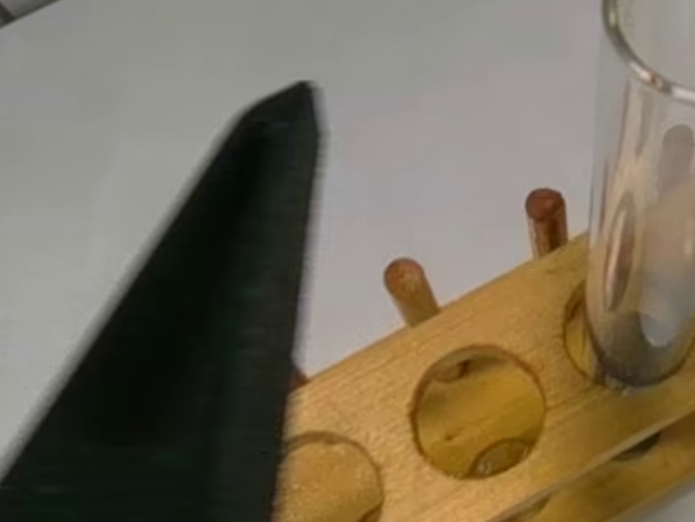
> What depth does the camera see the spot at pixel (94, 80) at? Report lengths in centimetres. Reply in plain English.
The depth of the spot at pixel (94, 80) is 33.1 cm.
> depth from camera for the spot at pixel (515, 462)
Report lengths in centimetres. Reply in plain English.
Seen from the camera, the spot at pixel (515, 462) lies at a depth of 17.5 cm.
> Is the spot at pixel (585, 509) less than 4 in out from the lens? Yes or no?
no
